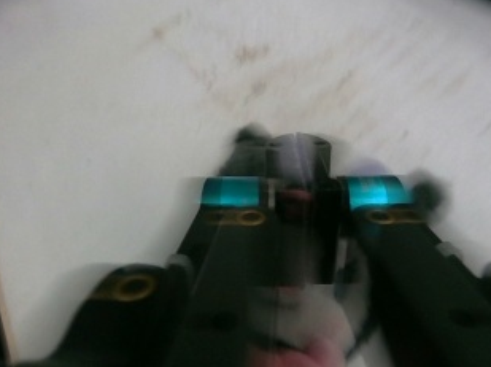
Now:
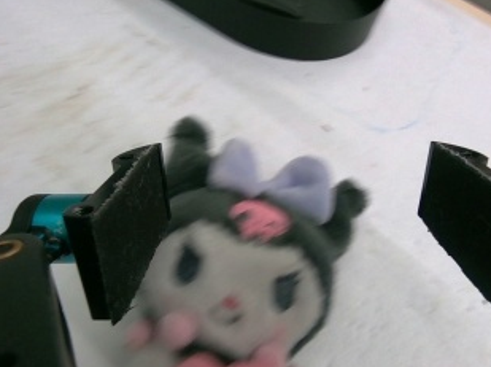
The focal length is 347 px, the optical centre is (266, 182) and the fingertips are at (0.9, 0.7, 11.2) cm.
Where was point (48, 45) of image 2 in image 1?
[318, 33]
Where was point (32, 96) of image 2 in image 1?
[307, 82]
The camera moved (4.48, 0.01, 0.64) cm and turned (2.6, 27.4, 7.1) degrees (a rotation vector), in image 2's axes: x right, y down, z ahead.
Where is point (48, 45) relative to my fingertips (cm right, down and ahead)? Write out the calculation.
Match in image 1: (318, 33)
Lens distortion: small
With the camera's turn undone = (318, 33) rotated by (-2.6, -27.4, -7.1) degrees = (129, 49)
Parallax in x = 129 - 48 = 81 px
Pixels from centre = 129 - 266 = -137 px
Depth = (focal length · move right - pixels from centre · move ahead) / parallax = (347 · 4.48 - (-137) · 0.64) / 81 = (1554.56 - (-87.68)) / 81 = 1642.24 / 81 = 20.3 cm
Right of the camera ≈ -12.9 cm
Down from the camera ≈ -8.1 cm
From the fingertips = (right, down, depth) - fingertips = (-12.9, -8.1, 20.3) - (0.9, 0.7, 11.2) = (-13.8, -8.8, 9.1) cm
Between the fingers? no
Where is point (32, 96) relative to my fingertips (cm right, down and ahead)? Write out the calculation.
Match in image 1: (307, 82)
Lens distortion: small
With the camera's turn undone = (307, 82) rotated by (-2.6, -27.4, -7.1) degrees = (123, 99)
Parallax in x = 123 - 32 = 91 px
Pixels from centre = 123 - 266 = -143 px
Depth = (focal length · move right - pixels from centre · move ahead) / parallax = (347 · 4.48 - (-143) · 0.64) / 91 = (1554.56 - (-91.52)) / 91 = 1646.08 / 91 = 18.1 cm
Right of the camera ≈ -12.4 cm
Down from the camera ≈ -4.5 cm
From the fingertips = (right, down, depth) - fingertips = (-12.4, -4.5, 18.1) - (0.9, 0.7, 11.2) = (-13.3, -5.2, 6.9) cm
Between the fingers? no
